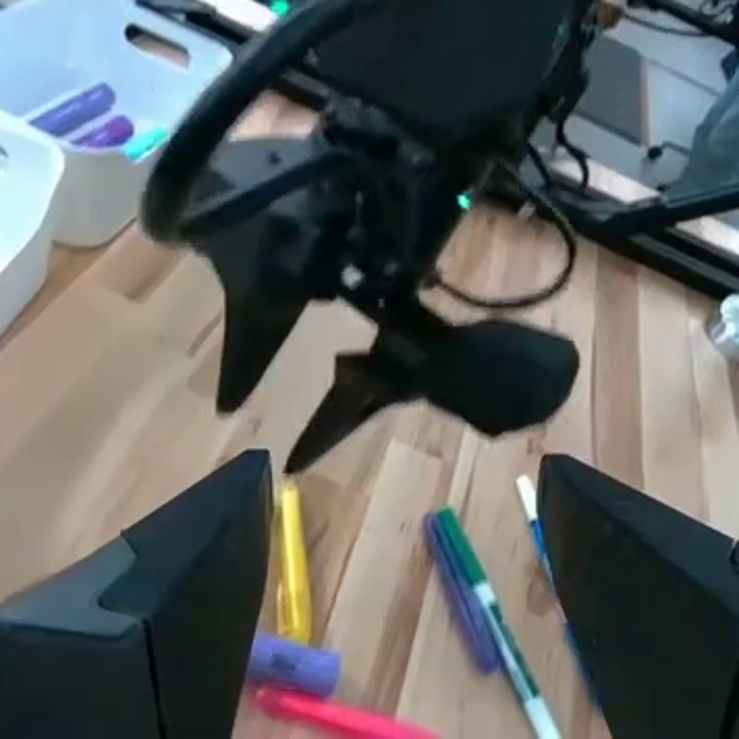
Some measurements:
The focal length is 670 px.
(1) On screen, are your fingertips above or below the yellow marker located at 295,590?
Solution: above
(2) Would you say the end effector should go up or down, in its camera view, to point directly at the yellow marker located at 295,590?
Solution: down
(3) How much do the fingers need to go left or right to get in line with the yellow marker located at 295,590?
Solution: 0.041 m to the left
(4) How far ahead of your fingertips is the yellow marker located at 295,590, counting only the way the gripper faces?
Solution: about 0.176 m
